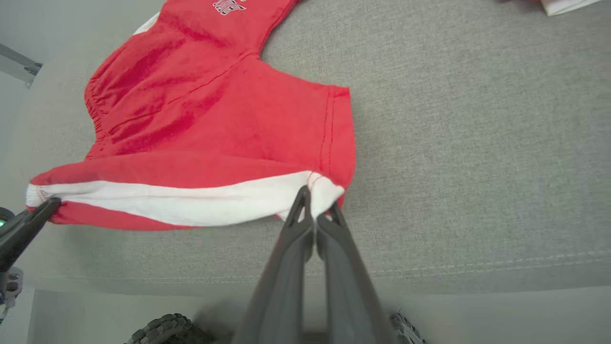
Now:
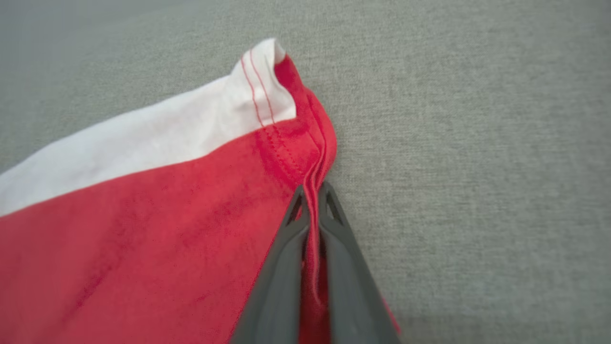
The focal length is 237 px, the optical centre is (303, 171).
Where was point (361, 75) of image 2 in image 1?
out of view
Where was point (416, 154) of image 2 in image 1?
out of view
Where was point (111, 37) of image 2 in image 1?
out of view
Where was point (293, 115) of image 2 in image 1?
out of view
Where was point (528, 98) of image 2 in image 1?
out of view
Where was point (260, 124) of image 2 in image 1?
out of view
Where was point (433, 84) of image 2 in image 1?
out of view
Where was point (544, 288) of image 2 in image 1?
out of view
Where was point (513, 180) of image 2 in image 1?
out of view
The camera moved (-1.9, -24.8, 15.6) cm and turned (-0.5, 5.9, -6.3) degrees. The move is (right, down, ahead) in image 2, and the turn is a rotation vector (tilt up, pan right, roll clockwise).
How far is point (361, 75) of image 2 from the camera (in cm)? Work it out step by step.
Same point in image 1: out of view, so can't triangulate
Estimated depth ~ 12.5 cm
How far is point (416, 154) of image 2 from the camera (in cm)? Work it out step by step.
Same point in image 1: out of view, so can't triangulate
Estimated depth ~ 10.5 cm
